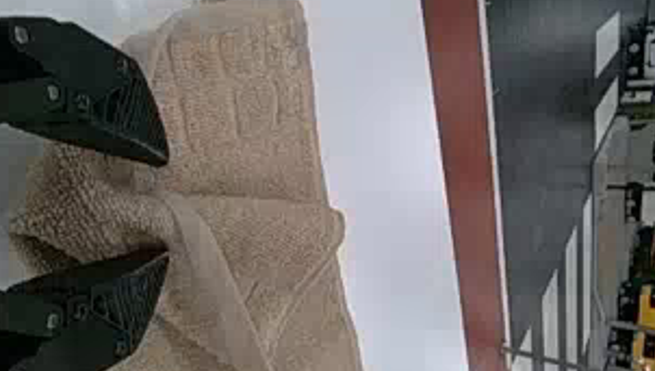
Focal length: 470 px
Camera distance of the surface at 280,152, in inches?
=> 11.2 inches
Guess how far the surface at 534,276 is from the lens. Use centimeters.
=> 409.1 centimeters
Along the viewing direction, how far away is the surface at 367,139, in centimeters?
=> 36.4 centimeters
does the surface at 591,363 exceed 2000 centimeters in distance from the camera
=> nope
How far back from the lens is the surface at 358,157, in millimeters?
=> 357 millimeters
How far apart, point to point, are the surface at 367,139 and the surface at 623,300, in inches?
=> 405.0 inches
